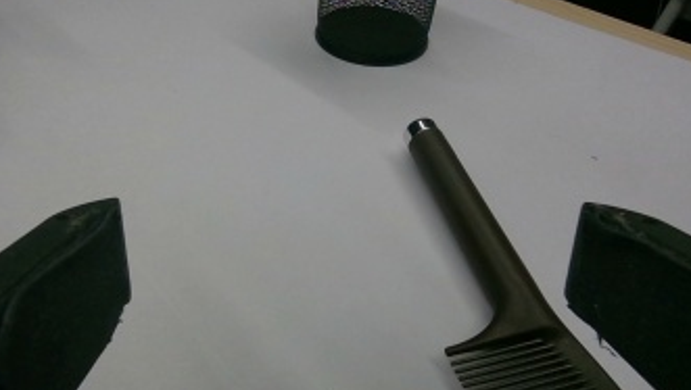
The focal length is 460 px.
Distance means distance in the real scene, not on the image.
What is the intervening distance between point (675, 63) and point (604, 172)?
0.158 m

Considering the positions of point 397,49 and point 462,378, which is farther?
point 397,49

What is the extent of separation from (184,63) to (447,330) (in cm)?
23.4

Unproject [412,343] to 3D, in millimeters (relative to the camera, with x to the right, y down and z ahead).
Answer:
(25, 55, 173)

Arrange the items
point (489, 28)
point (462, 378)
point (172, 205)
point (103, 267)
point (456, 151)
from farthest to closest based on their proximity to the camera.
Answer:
point (489, 28) > point (456, 151) > point (172, 205) > point (462, 378) > point (103, 267)

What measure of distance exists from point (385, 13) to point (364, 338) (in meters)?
0.205

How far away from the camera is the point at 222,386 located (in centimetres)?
15.4

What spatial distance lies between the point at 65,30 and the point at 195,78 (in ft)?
0.402

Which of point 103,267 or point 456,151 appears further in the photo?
point 456,151

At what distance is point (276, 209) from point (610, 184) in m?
0.174

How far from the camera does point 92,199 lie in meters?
0.206

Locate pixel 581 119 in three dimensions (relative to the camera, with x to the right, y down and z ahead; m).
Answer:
(0.142, -0.046, 0.286)

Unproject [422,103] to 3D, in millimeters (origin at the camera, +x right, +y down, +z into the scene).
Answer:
(47, -57, 284)

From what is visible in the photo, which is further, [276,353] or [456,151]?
[456,151]

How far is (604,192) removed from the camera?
0.242 meters

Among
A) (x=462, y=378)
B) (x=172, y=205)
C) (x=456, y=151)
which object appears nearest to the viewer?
(x=462, y=378)

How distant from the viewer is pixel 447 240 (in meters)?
0.209

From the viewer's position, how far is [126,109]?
255 mm

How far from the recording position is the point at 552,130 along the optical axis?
275 millimetres

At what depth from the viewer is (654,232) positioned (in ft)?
0.247

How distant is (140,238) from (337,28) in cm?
19.0

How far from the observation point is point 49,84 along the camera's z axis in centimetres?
26.6

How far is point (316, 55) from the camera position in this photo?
31.5cm
